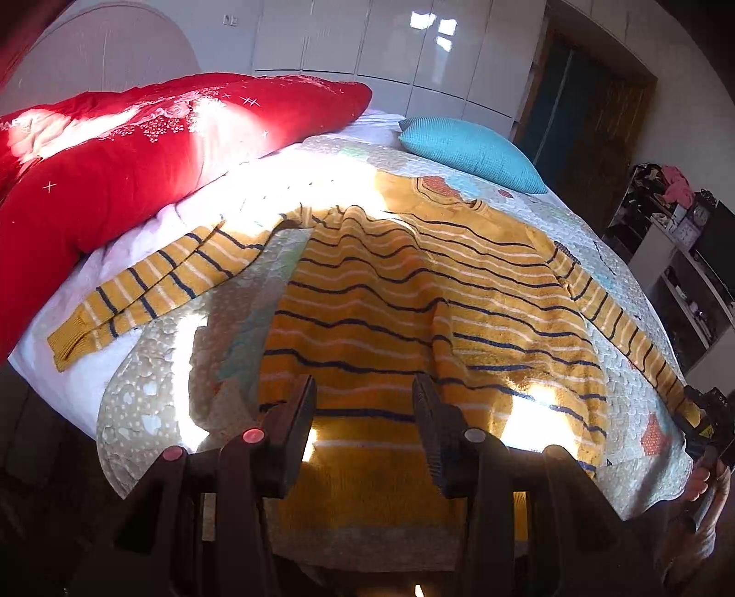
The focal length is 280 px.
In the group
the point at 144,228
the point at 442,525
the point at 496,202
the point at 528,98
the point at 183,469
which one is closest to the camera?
the point at 183,469

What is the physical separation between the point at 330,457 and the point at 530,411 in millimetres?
147

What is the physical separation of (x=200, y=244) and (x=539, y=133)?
351.0 cm

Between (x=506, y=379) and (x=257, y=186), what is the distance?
43.8cm

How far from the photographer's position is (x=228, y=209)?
1.143ft

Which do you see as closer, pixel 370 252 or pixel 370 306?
pixel 370 306

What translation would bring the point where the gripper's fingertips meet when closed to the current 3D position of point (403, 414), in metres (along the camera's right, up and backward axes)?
(0.026, -0.036, -0.042)

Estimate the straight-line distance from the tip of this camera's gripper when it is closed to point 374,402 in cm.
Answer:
5.2

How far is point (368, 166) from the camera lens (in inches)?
21.01

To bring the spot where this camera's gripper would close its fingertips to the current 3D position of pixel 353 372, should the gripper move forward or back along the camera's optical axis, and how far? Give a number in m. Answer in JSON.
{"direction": "forward", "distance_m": 0.062}

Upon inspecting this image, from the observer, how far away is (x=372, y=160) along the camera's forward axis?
1.862ft

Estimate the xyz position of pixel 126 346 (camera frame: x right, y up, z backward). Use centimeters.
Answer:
(-20.0, -3.4, -17.3)

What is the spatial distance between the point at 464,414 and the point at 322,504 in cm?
10.6

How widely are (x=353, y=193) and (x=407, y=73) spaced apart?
1901 millimetres

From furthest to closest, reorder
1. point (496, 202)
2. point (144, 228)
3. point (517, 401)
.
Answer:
point (496, 202) → point (144, 228) → point (517, 401)

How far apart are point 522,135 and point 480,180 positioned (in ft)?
9.00

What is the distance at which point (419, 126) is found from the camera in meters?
0.61

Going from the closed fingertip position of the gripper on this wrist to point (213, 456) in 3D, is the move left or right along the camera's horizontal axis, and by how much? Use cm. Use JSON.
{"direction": "left", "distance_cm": 4.6}

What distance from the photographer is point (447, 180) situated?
567 millimetres

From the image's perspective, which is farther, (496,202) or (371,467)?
(496,202)

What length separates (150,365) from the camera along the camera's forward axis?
0.17m

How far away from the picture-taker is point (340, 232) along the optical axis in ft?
1.07

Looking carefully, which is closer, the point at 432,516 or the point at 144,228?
the point at 432,516

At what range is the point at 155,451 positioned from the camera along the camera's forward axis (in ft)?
0.42

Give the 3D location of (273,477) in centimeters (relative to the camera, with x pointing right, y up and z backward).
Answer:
(-2.5, -4.8, -6.5)

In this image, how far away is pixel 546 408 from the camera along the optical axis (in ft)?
0.58

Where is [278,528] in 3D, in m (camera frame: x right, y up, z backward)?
(-0.050, -0.129, -0.120)
